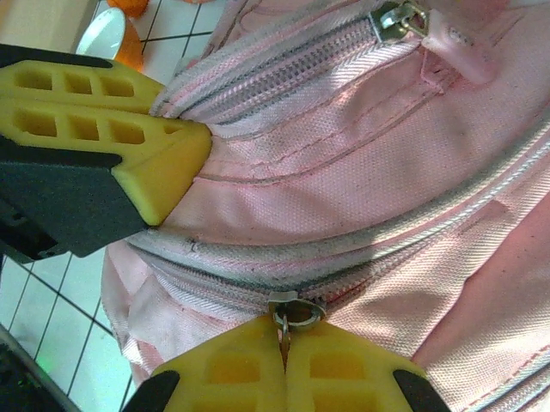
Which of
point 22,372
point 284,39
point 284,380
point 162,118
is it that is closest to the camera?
point 284,380

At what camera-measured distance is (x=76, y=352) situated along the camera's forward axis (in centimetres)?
43.5

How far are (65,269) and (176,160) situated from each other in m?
0.478

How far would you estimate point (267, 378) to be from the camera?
62mm

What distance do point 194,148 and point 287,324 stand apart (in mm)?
67

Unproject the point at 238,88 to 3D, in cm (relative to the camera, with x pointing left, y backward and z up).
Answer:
(1.0, -9.2, 3.3)

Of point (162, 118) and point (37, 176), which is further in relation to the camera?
point (162, 118)

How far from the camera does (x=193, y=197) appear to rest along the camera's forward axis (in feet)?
0.395

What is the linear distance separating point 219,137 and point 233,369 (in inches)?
2.92

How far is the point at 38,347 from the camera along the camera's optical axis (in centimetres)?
48.3

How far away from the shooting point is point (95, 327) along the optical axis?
0.426 m

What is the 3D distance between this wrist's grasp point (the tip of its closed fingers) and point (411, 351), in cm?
3.8

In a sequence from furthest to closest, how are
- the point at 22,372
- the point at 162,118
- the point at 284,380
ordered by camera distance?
the point at 22,372, the point at 162,118, the point at 284,380

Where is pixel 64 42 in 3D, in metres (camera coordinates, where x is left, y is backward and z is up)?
(0.423, -0.674, 0.335)

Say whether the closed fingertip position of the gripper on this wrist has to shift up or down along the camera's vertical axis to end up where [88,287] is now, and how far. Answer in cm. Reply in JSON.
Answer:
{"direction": "down", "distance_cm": 7.0}

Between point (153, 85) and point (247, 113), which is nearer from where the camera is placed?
point (247, 113)

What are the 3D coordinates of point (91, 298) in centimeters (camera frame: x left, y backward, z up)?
(24.2, -44.5, -11.7)

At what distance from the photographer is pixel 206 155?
0.402 feet

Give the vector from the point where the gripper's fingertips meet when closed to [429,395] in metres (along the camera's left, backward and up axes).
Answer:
(-0.023, 0.038, 0.004)

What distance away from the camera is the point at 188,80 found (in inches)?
3.72

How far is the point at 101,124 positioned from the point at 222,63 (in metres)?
0.044

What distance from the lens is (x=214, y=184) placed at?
118mm

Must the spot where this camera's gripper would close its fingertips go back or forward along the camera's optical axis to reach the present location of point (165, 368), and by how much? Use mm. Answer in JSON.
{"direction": "back", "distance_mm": 27}

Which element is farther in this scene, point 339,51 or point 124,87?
point 124,87

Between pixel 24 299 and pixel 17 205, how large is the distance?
0.560m

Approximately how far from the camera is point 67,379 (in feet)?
1.420
